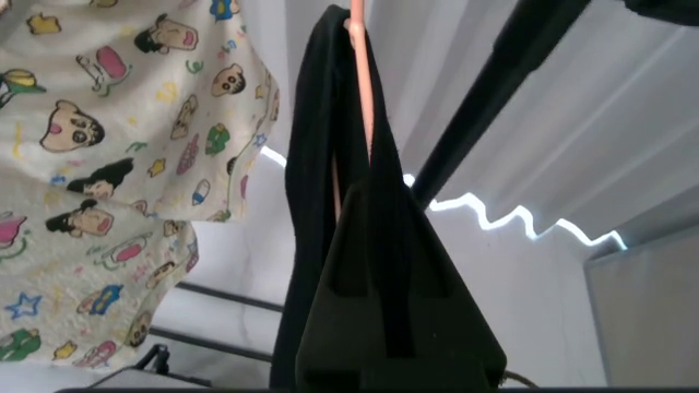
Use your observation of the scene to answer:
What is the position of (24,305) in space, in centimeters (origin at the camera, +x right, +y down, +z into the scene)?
(-29.3, 9.9, 32.0)

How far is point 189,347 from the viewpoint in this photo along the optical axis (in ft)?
3.399

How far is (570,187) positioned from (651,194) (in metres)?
0.243

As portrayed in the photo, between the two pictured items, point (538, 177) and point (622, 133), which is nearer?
point (622, 133)

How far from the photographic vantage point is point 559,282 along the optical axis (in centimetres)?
129.8

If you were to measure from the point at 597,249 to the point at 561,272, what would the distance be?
0.202 m

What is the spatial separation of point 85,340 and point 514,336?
121.4cm

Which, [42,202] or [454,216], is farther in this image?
[454,216]

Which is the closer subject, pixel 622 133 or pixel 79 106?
pixel 79 106

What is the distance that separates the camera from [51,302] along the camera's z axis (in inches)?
13.57

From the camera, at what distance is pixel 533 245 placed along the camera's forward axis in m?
1.347

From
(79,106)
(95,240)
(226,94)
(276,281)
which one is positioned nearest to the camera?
(79,106)

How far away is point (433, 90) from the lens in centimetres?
93.6

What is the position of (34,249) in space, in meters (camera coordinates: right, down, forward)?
(-0.269, 0.046, 0.303)

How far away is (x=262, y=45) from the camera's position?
937 millimetres

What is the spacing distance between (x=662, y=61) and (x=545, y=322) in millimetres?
867

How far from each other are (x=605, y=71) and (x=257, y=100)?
793 millimetres

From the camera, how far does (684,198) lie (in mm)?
1116

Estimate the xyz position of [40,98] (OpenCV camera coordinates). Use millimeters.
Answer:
(-214, -69, 247)

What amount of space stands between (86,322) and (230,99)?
31.0 centimetres

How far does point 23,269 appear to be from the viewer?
0.993ft

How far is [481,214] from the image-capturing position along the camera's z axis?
1.376 meters

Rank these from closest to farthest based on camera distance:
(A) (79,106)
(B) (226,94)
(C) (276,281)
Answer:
(A) (79,106)
(B) (226,94)
(C) (276,281)
